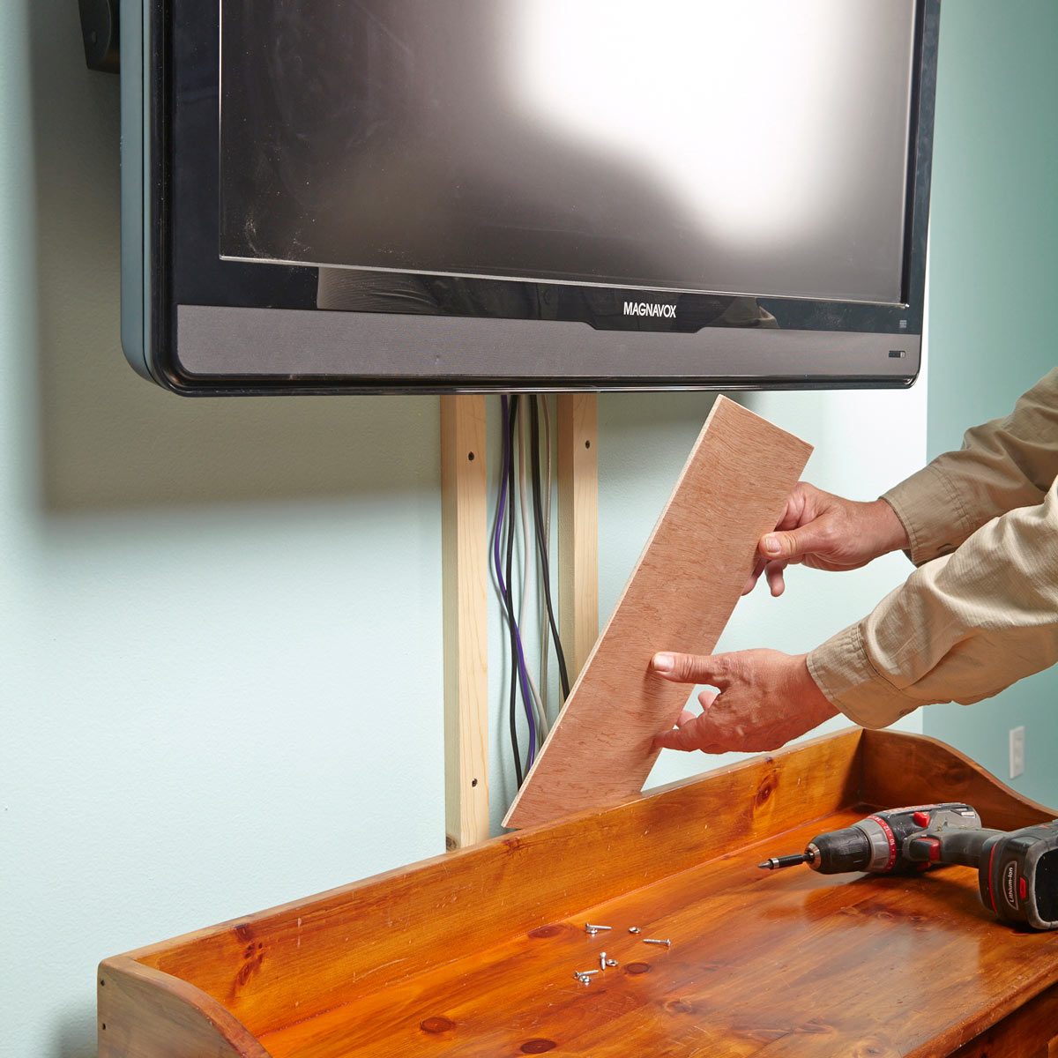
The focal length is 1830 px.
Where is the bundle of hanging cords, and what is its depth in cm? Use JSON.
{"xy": [504, 578], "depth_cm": 183.8}
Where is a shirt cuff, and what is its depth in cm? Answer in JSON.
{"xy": [856, 681], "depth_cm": 169.0}
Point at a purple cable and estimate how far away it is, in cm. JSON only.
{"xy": [502, 584], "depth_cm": 183.4}
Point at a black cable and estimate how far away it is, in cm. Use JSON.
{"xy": [506, 584], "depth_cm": 183.6}
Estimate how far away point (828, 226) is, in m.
1.904
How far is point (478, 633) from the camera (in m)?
1.783
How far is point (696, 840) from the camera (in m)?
1.843
